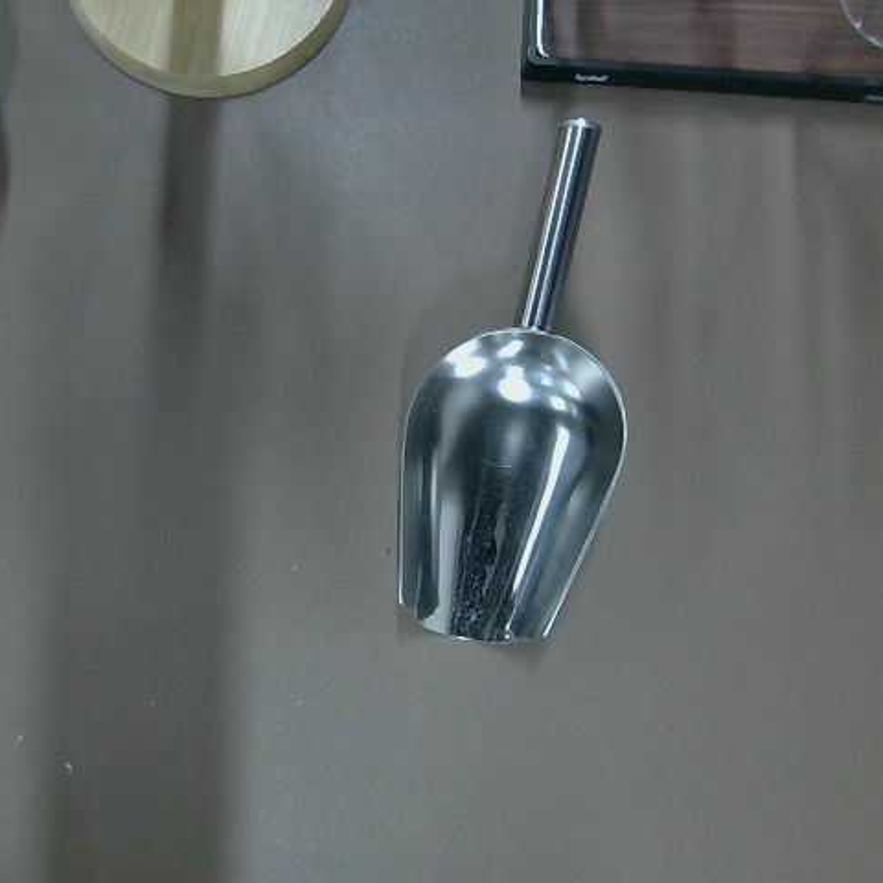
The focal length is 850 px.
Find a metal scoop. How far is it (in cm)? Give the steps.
Location: (516, 418)
Edge pixels: (451, 352), (624, 421)
Size in pixels = √((624 − 451)² + (421 − 352)²) = 186 px
Real size ≈ 8.2 cm
Depth = focal length × real size / size in pixels = 850 × 8.2 / 186 = 37.5 cm
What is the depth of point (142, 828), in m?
0.40
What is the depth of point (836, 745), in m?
0.41
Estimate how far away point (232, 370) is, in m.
0.42
